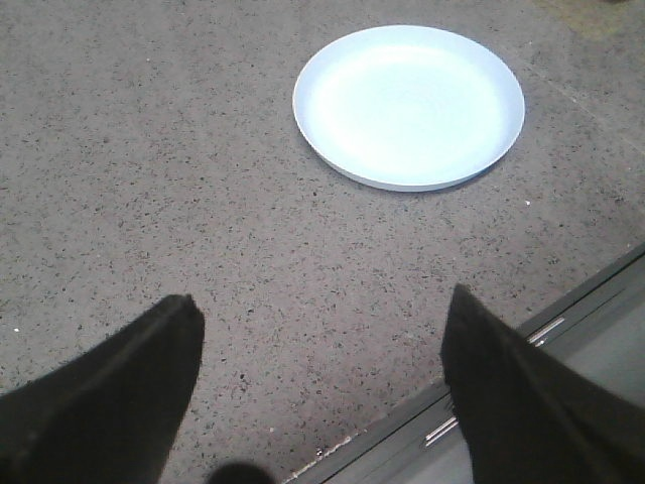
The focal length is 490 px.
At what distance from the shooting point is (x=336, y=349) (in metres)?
0.304

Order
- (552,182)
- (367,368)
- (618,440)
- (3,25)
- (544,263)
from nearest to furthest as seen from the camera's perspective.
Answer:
(618,440) < (367,368) < (544,263) < (552,182) < (3,25)

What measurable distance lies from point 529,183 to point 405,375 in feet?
0.578

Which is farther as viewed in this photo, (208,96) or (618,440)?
(208,96)

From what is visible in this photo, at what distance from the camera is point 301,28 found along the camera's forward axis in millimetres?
483

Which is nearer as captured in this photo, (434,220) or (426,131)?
(434,220)

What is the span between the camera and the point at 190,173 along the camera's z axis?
38.5 centimetres

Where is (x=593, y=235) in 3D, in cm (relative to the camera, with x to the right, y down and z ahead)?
(18.6, 1.1, 34.4)

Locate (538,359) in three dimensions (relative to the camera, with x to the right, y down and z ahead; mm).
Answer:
(37, 24, 85)

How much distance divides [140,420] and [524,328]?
28.1 cm

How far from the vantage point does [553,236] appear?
1.129 feet

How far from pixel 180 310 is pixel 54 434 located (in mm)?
39

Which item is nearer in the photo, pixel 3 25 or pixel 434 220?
pixel 434 220

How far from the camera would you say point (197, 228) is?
356mm

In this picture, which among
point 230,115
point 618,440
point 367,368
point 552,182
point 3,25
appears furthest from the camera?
point 3,25

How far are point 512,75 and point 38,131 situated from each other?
39.3 cm

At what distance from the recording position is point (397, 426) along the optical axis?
28.1cm

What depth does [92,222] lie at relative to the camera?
1.187 ft

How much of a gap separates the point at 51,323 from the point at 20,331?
1.9 centimetres

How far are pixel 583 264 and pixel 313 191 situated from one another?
0.191 m

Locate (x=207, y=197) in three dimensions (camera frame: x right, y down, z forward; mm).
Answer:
(-87, -17, 372)

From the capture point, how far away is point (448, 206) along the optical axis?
14.18 inches

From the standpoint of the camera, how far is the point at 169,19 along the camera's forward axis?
19.63 inches
